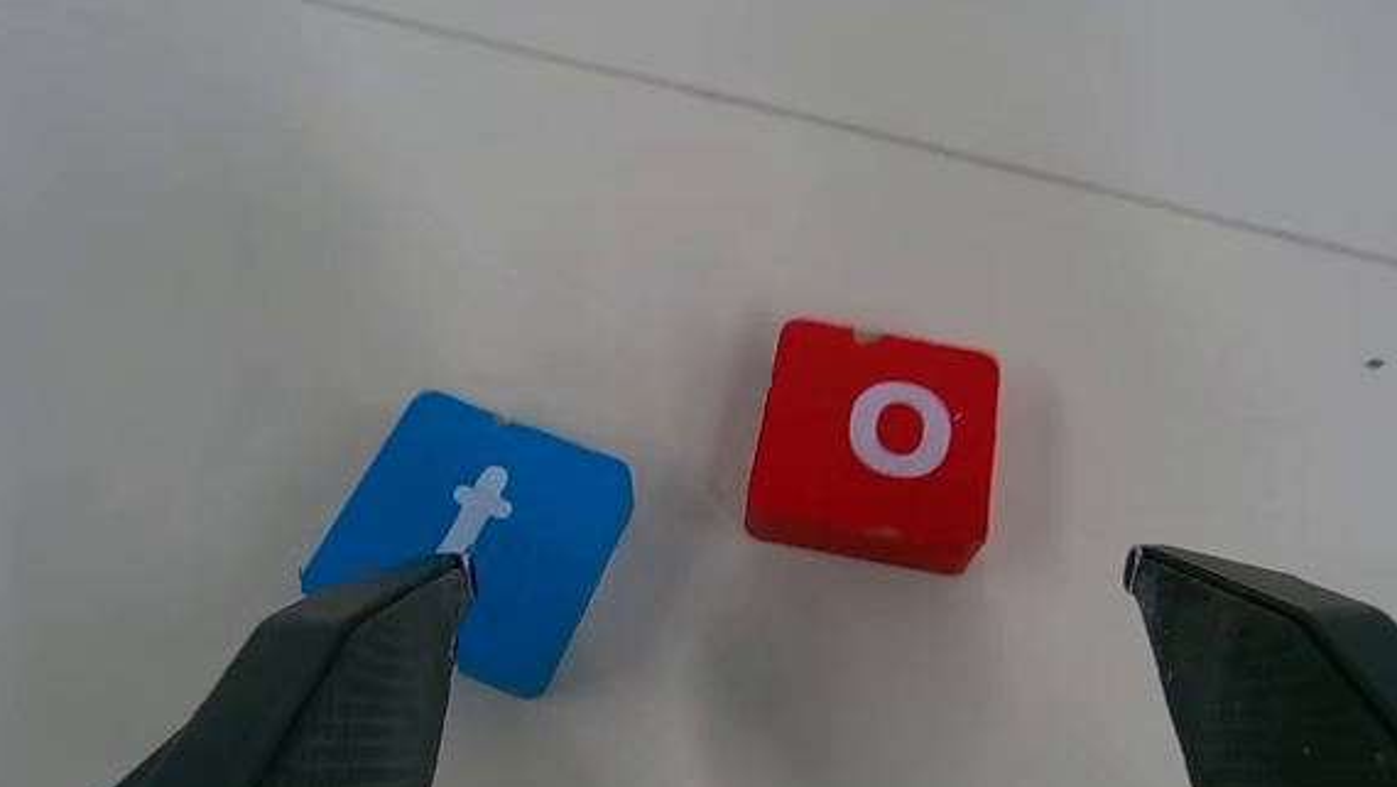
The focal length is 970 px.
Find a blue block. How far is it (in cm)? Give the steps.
Location: (540, 506)
Edge pixels: (364, 478), (592, 592)
Size in the image = √((592 - 364)² + (592 - 478)²) = 255 px
Physical size ≈ 3.6 cm
Depth = focal length × physical size / size in the image = 970 × 3.6 / 255 = 13.7 cm
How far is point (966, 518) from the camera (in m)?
0.138
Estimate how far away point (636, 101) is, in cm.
19.3
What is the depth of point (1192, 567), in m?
0.092
